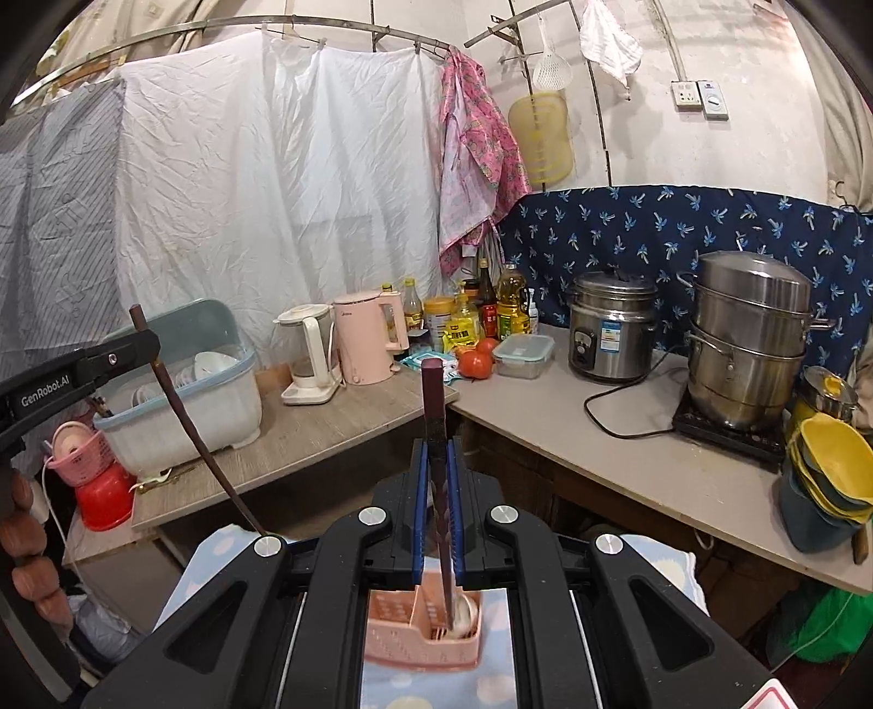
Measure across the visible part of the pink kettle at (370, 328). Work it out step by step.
Physical span ≈ 24.2 cm
Opposite edges: (365, 291), (378, 381)
Span in the image = √((378 − 365)² + (381 − 291)²) = 91 px
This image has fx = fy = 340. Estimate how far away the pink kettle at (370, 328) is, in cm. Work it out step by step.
Depth = focal length × physical span / span in the image = 340 × 24.2 / 91 = 90.4 cm
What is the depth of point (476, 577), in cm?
6.2
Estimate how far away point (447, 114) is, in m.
0.989
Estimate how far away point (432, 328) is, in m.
1.062
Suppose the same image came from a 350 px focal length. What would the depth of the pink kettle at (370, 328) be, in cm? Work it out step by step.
Depth = focal length × physical span / span in the image = 350 × 24.2 / 91 = 93.1 cm
